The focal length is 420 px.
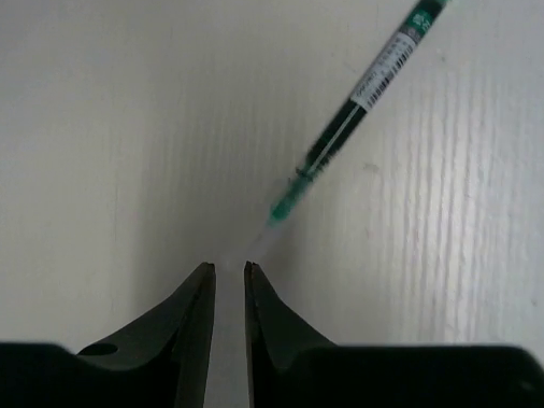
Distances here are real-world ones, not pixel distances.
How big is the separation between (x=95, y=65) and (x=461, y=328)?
19.1 cm

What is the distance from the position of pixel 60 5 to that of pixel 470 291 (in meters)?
0.216

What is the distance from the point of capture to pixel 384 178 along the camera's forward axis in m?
0.169

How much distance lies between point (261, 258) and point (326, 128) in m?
0.059

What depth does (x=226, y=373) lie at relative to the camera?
6.94 inches

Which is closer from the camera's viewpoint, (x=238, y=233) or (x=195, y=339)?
(x=195, y=339)

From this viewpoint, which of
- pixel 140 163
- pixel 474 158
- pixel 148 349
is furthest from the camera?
pixel 140 163

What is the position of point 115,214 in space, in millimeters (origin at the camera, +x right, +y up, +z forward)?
(-71, -5, 187)

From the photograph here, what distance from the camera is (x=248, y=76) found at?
17.9 cm

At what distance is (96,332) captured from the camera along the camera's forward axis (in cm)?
18.6

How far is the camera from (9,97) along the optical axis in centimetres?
19.7

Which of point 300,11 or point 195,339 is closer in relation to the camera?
point 195,339

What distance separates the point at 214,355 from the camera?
0.177 m

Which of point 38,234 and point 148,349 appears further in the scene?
point 38,234

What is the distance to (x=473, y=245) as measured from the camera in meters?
0.163

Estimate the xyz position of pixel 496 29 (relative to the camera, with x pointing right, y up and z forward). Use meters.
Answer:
(0.083, 0.065, 0.164)

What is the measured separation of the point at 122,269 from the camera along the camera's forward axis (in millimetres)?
185

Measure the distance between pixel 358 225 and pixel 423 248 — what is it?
2.6 cm

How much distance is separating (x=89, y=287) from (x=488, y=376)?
0.611ft

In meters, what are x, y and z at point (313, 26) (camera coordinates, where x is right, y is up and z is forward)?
(0.017, 0.072, 0.175)

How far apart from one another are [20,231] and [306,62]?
0.153 metres

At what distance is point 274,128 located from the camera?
0.579 ft

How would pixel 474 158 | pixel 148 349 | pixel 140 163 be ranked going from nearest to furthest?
pixel 148 349 → pixel 474 158 → pixel 140 163
